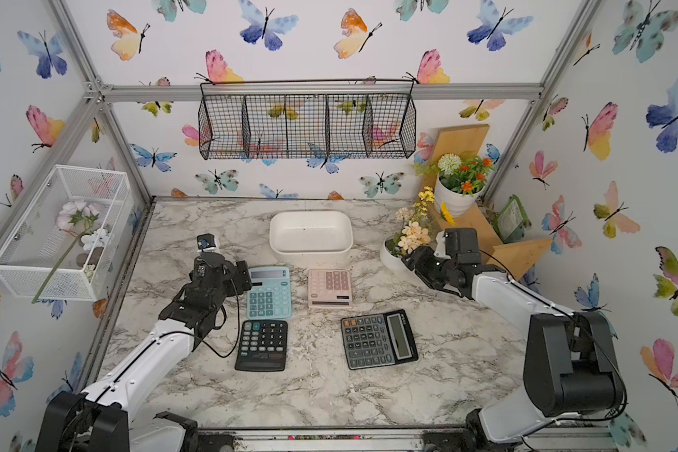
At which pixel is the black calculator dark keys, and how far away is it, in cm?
(261, 345), 88.2 cm
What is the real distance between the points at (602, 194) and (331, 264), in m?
0.660
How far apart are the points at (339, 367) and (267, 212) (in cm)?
55.3
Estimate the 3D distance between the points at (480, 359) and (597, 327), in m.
0.461
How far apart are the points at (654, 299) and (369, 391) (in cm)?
58.2
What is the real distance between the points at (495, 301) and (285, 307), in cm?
51.7
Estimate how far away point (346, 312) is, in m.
0.965
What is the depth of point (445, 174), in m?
1.032
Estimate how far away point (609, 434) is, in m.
0.780
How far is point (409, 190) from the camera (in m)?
1.221
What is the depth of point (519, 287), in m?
0.593
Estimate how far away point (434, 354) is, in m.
0.895
